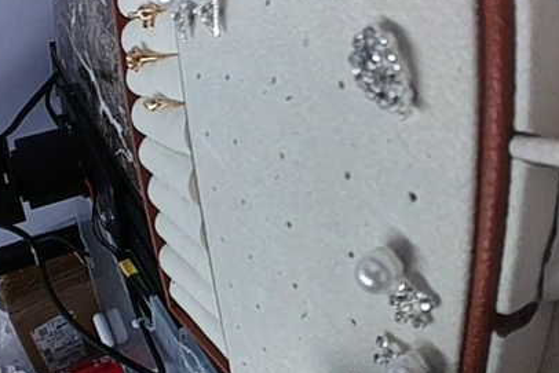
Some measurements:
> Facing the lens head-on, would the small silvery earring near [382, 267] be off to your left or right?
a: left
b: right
a
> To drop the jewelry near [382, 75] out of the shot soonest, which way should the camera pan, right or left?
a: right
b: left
b
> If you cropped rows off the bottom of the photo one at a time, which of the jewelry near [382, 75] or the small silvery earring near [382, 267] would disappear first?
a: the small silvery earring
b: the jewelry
a
